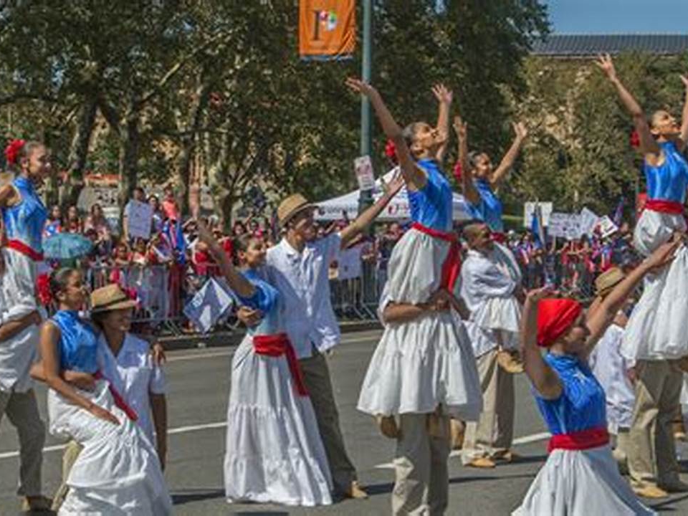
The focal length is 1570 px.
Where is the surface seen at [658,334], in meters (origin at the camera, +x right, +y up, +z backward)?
(2.00, -0.48, -10.03)

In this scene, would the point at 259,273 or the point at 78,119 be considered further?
the point at 78,119

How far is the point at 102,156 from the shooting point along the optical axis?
7018 centimetres

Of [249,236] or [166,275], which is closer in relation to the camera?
[249,236]

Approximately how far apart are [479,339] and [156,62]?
27816mm

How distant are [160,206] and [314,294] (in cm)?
1581

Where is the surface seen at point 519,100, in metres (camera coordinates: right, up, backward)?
(6.31, 5.64, -56.56)

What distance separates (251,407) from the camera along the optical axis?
982 cm

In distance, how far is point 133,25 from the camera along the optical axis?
36.9 meters

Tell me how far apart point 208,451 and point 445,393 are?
13.2 ft

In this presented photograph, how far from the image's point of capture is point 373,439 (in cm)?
1274

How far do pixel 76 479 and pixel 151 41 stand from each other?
30.7 meters

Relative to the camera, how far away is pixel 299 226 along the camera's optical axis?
9980 mm

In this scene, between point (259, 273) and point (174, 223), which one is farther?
point (174, 223)

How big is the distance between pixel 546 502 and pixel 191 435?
6716 mm

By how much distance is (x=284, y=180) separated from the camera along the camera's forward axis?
47.5m

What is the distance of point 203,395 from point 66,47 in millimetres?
21998

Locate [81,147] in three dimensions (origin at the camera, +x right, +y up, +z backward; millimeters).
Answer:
(-6939, 2926, -41362)

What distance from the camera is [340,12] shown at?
91.3 feet

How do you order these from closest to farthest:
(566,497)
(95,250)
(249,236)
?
(566,497)
(249,236)
(95,250)

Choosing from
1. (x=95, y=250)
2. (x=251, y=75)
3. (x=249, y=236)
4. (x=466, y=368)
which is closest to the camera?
(x=466, y=368)

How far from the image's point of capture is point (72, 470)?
776 centimetres

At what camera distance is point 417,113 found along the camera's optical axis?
1857 inches
